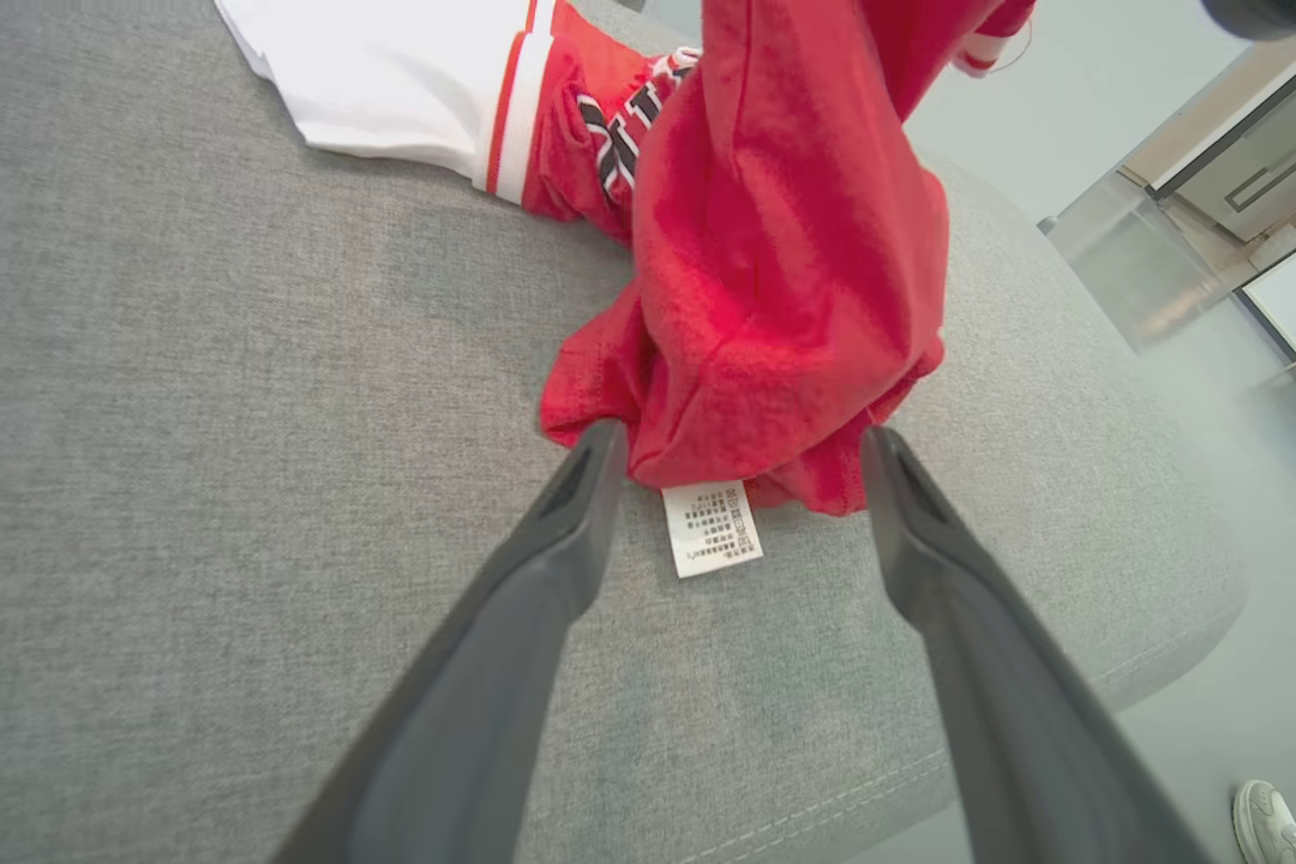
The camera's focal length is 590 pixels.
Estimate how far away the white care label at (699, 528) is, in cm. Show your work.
Real size ≈ 2.6 cm
Opposite edges: (669, 535), (752, 516)
Size in the image = √((752 − 669)² + (535 − 516)²) = 85 px
Depth = focal length × real size / size in the image = 590 × 2.6 / 85 = 18.0 cm
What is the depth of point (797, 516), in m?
0.21
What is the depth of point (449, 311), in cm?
17.2
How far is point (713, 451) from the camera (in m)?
0.14
